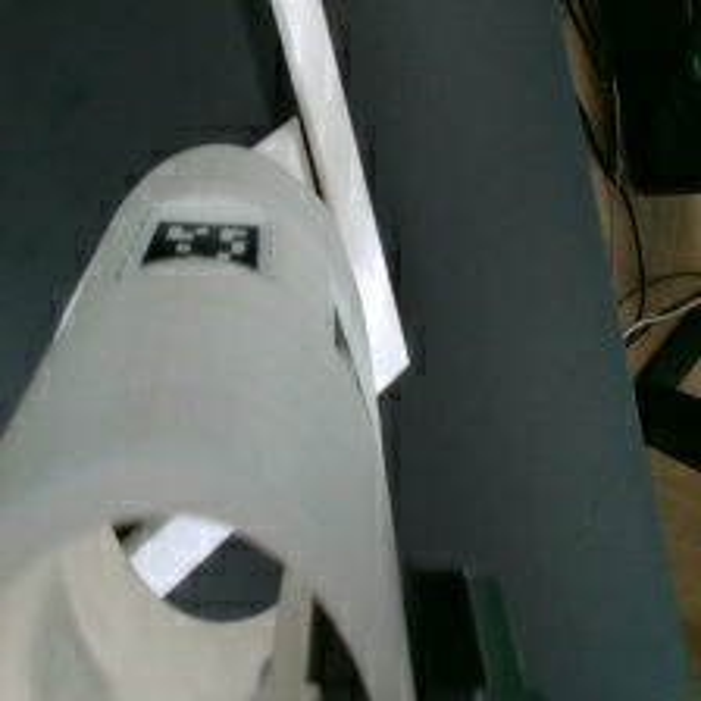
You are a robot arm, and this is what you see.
> How far does the spot at (583, 580) lie from the point of view of this shot, in mm? A rough figure will do.
380 mm
> How far is the spot at (383, 211) from me, looking through this camera, in mm? A rough figure will do.
325 mm
> If I'm looking through this camera, how far away is the spot at (470, 167), in mm? A rough figure will do.
337 mm
> Can you tell how far the spot at (486, 470) is from the camera, in mm? A rough figure will do.
355 mm
> What's the camera's distance to the spot at (405, 411), in mm? A rough figure will do.
337 mm
> The spot at (20, 276): less than 380 mm from camera? (Y/N)
Y
